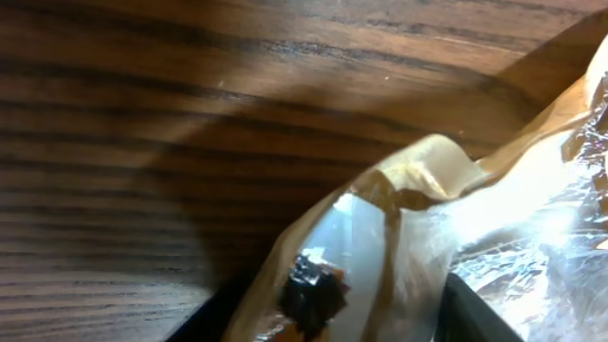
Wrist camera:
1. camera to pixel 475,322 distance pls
approx. 6.9 centimeters
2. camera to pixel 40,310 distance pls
approx. 9.0 centimeters
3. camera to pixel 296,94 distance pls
approx. 7.7 centimeters
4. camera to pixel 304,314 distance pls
approx. 7.3 centimeters
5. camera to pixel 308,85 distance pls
approx. 7.7 centimeters
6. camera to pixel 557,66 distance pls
approx. 8.7 centimeters
